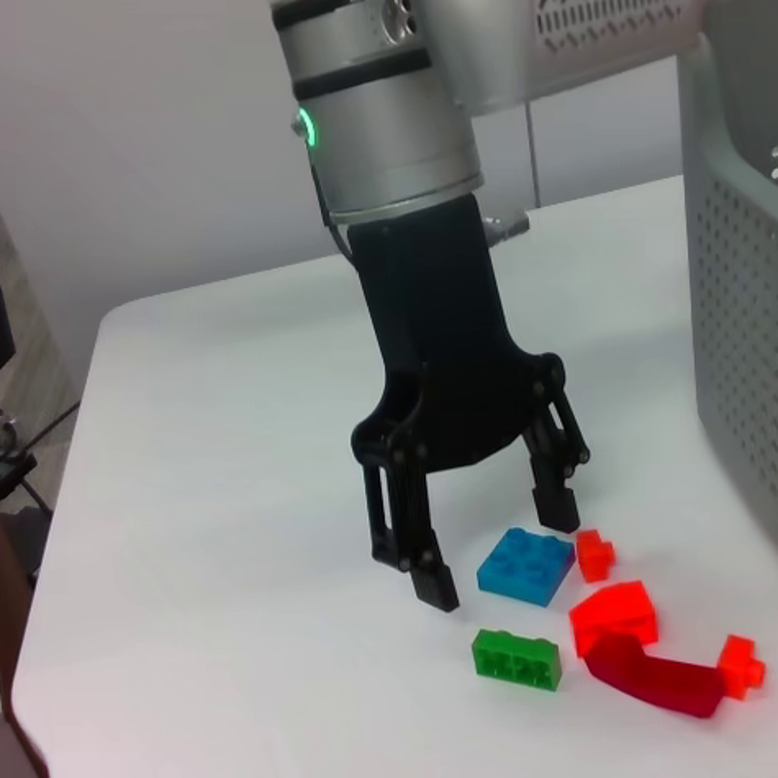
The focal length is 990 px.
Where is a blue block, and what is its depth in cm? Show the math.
Pixel: (524, 569)
Edge pixels: (490, 556), (564, 576)
Span in the image = √((564 - 490)² + (576 - 556)²) = 77 px
Physical span ≈ 3.3 cm
Depth = focal length · physical span / span in the image = 990 · 3.3 / 77 = 42.4 cm
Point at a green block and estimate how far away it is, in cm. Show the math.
Pixel: (513, 659)
Edge pixels: (473, 650), (561, 667)
Span in the image = √((561 - 473)² + (667 - 650)²) = 90 px
Physical span ≈ 3.3 cm
Depth = focal length · physical span / span in the image = 990 · 3.3 / 90 = 36.3 cm
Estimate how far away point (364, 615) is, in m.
0.419
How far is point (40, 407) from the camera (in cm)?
206.9
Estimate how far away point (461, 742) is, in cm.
35.6
